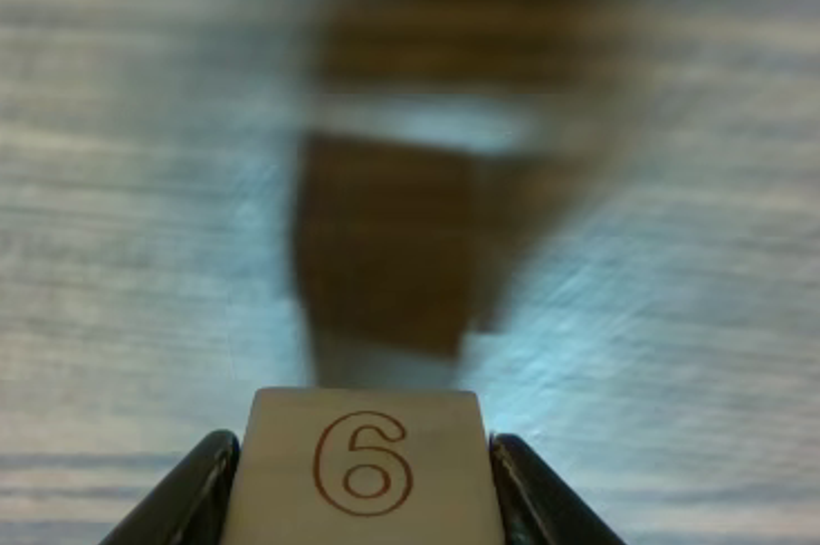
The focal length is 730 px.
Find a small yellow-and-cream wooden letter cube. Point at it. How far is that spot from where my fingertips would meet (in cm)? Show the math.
Where the fingertips would meet: pixel (360, 473), depth ≈ 9.5 cm
Small yellow-and-cream wooden letter cube: pixel (360, 521), depth ≈ 8.0 cm
Ahead = object depth - fingertip depth = 8.0 - 9.5 = -1.5 cm
Right of the fingertips ≈ 0.0 cm
Down from the fingertips ≈ 0.0 cm
Straight-line distance = √(ahead² + right² + down²) = √((-1.5)² + 0.0² + 0.0²) = 1.5 cm
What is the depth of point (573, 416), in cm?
11.5
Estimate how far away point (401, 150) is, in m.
0.09
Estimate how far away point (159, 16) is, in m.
0.09
